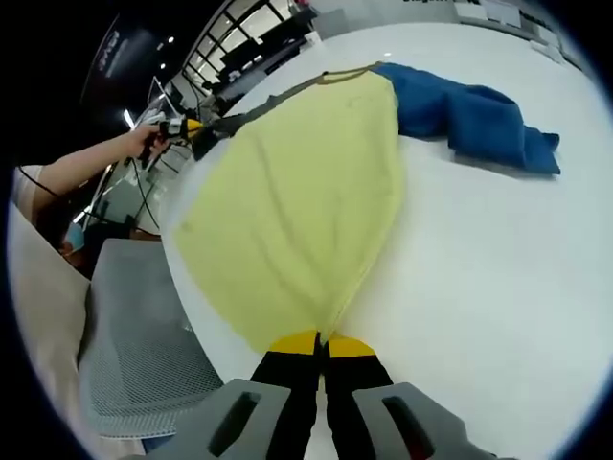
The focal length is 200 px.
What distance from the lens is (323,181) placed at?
0.17 meters

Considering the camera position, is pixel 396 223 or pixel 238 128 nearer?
pixel 396 223

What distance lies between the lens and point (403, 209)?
13.2cm

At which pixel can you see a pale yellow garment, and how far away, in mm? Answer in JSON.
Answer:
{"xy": [297, 211], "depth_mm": 176}

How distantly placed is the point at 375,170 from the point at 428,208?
0.170 ft

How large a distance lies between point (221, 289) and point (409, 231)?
0.18 metres

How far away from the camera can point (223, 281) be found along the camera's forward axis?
7.51 inches

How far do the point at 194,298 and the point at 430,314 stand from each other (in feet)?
0.80

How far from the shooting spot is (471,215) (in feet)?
0.34

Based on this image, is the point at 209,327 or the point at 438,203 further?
the point at 209,327

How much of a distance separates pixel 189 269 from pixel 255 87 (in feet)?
2.50

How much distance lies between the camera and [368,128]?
17.0 cm

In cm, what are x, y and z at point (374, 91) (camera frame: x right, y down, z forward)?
(7.2, -18.6, 19.7)

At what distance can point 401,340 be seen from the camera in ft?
0.32

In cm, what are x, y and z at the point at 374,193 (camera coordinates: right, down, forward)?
(4.2, -3.4, 14.2)

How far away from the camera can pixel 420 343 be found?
9.2cm

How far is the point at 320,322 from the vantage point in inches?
4.89

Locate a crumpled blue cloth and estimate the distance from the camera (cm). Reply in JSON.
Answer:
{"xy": [469, 115], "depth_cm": 9.9}

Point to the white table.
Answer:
(499, 278)

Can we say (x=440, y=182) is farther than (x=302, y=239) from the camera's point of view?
No
